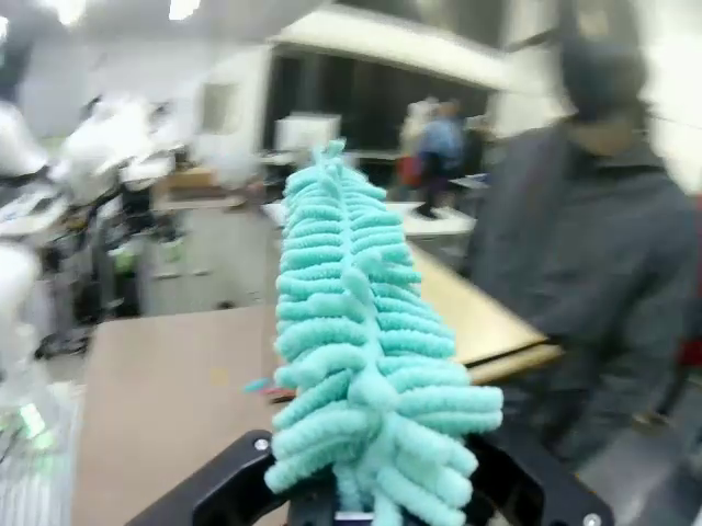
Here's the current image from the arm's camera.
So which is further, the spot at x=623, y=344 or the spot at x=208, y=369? Farther: the spot at x=208, y=369
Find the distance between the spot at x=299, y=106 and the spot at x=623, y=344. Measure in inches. About 258.0 inches apart.
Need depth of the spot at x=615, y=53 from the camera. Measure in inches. The camera is 16.3 inches from the spot at x=615, y=53.
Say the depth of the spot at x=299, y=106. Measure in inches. That's 245.4 inches.
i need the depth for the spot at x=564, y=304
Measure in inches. It's 21.7 inches away.
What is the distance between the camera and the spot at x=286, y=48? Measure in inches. 225.2 inches from the camera.
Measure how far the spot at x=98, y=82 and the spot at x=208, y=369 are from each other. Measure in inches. ~231.3 inches
